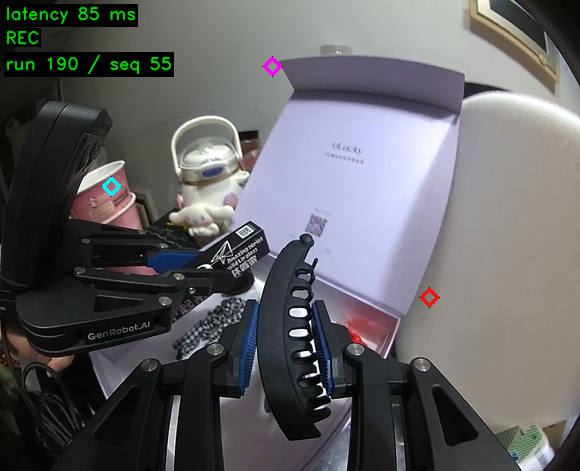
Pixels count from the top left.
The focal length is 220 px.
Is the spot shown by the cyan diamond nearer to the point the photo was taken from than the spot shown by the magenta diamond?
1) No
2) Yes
2
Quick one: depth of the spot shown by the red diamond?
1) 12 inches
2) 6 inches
2
